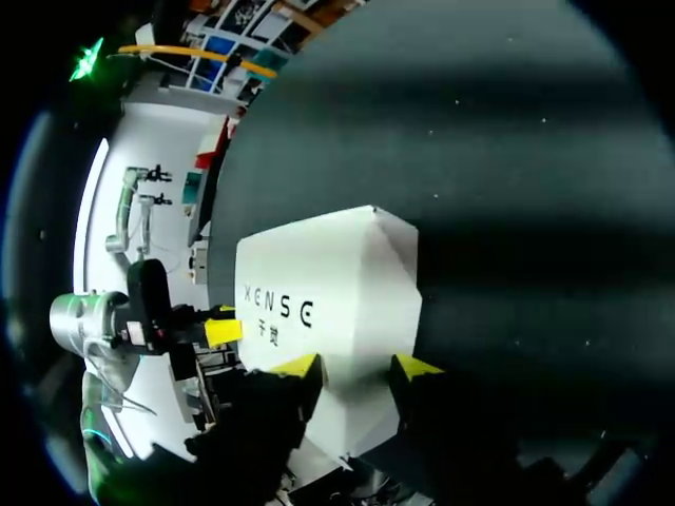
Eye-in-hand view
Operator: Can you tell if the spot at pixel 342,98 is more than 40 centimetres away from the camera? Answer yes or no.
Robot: No
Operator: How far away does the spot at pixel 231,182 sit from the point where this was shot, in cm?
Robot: About 48.0 centimetres from the camera.
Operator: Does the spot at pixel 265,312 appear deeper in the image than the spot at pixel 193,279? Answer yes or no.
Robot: No
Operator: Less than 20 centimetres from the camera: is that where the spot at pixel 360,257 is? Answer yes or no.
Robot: Yes
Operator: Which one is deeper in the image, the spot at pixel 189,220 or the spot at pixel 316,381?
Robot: the spot at pixel 189,220
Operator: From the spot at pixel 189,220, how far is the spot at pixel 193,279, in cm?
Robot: About 83.7 centimetres, straight-line.
